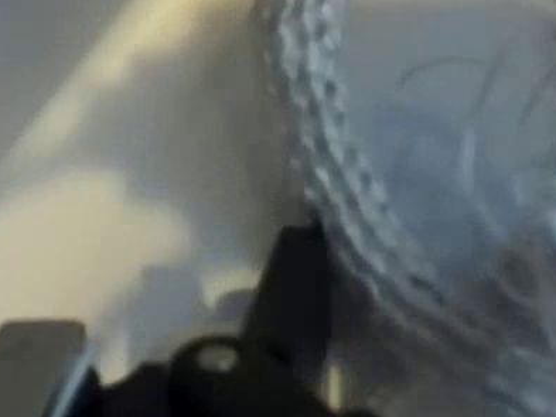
**Range to the spot at pixel (418, 351)? Roughly is fine.**
The spot at pixel (418, 351) is at a depth of 0.16 m.

**Range to the spot at pixel (526, 92)? Roughly is fine.**
The spot at pixel (526, 92) is at a depth of 0.16 m.

**Range to the spot at pixel (258, 262)? Roughly is fine.**
The spot at pixel (258, 262) is at a depth of 0.17 m.

**Range to the spot at pixel (105, 205)? Roughly is fine.**
The spot at pixel (105, 205) is at a depth of 0.18 m.

**Range to the spot at pixel (518, 397)? Roughly is fine.**
The spot at pixel (518, 397) is at a depth of 0.15 m.

**Range to the spot at pixel (432, 260)? Roughly is fine.**
The spot at pixel (432, 260) is at a depth of 0.16 m.

